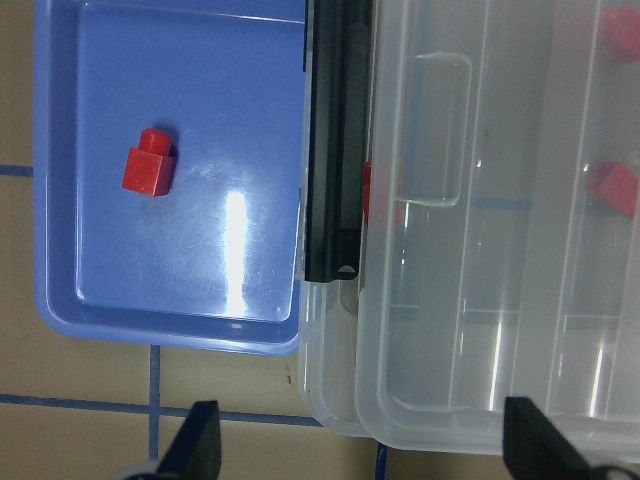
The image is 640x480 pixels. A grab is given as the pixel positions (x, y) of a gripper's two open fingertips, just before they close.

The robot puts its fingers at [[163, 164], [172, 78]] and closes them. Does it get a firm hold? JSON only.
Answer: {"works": false, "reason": "finger_hits_object"}

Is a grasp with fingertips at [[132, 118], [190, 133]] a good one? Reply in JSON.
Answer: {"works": false, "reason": "slips"}

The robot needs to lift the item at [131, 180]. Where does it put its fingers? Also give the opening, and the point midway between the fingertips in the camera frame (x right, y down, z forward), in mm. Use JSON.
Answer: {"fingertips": [[125, 154], [183, 168]], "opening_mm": 55, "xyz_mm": [-156, -75, 432]}

